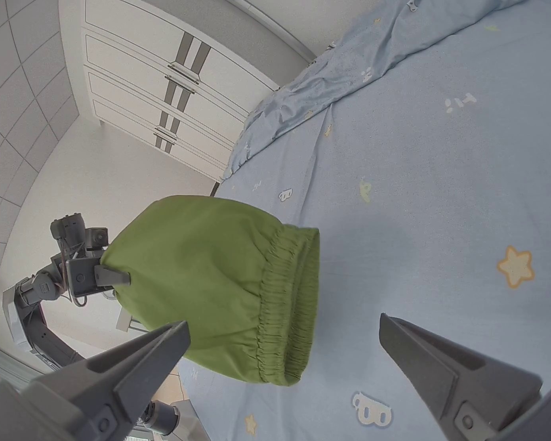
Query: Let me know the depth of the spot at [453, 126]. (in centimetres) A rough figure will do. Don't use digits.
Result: Twenty-one centimetres
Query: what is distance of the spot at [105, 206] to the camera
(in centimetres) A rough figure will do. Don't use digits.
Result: Two hundred fifty centimetres
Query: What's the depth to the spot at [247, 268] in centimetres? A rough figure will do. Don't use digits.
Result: Nineteen centimetres
